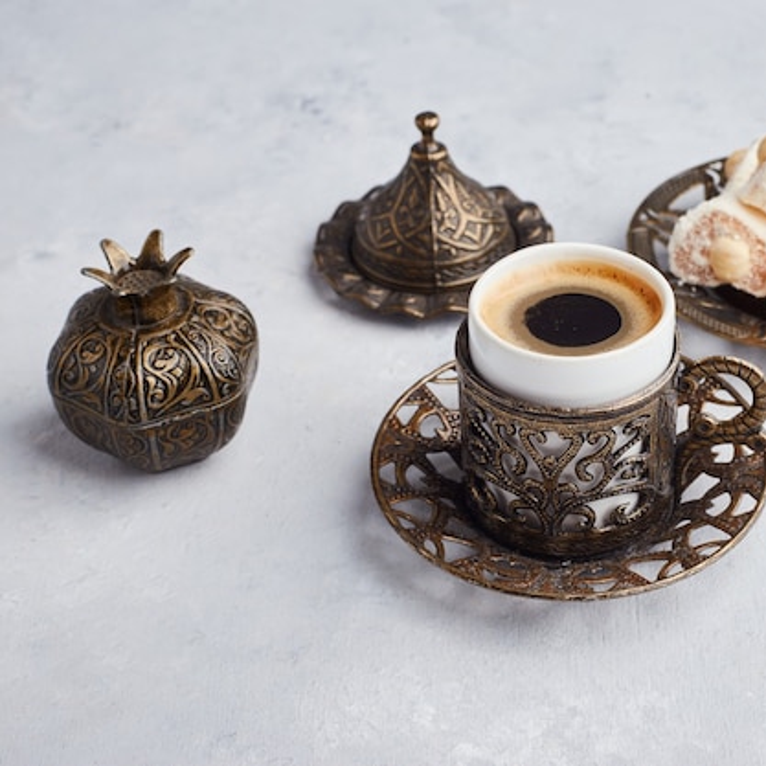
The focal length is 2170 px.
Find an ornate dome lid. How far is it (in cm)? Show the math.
Pixel: (423, 234)
Edges: (322, 272), (528, 202)
Size in the image = √((528 - 322)² + (272 - 202)²) = 218 px
Actual size ≈ 7.5 cm
Distance = focal length · actual size / size in the image = 2170 · 7.5 / 218 = 74.7 cm
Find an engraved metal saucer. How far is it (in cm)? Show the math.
Pixel: (507, 570)
Edges: (371, 482), (754, 518)
Size in the image = √((754 - 371)² + (518 - 482)²) = 385 px
Actual size ≈ 11.5 cm
Distance = focal length · actual size / size in the image = 2170 · 11.5 / 385 = 64.8 cm
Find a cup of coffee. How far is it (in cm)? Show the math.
Pixel: (577, 401)
Edges: (577, 555), (581, 247)
Size in the image = √((581 - 577)² + (555 - 247)²) = 308 px
Actual size ≈ 8.8 cm
Distance = focal length · actual size / size in the image = 2170 · 8.8 / 308 = 62.0 cm
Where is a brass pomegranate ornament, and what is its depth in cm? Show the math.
Pixel: (153, 360)
Edges: (147, 237), (168, 467)
Size in the image = √((168 - 147)² + (467 - 237)²) = 231 px
Actual size ≈ 6.9 cm
Distance = focal length · actual size / size in the image = 2170 · 6.9 / 231 = 64.8 cm
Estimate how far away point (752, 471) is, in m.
0.654
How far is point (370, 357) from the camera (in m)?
0.736
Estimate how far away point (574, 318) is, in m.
0.624
